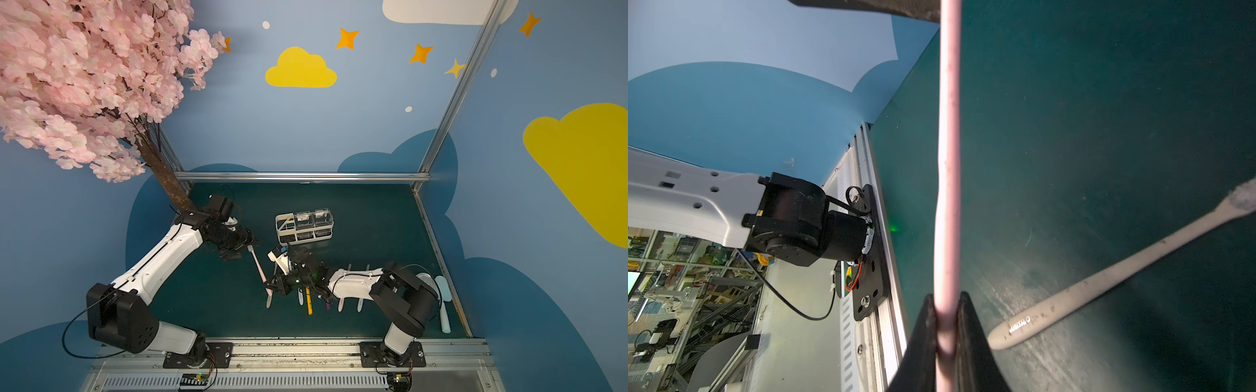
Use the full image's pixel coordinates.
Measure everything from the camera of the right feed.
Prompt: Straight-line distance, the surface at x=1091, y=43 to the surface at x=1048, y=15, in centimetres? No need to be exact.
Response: 8 cm

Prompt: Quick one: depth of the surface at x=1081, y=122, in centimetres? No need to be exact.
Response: 18 cm

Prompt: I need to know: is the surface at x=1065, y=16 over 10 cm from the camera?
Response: Yes

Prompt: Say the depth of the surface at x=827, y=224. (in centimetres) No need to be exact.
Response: 29 cm

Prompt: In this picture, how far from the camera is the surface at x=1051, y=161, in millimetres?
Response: 190 mm

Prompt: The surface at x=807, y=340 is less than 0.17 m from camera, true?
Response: No

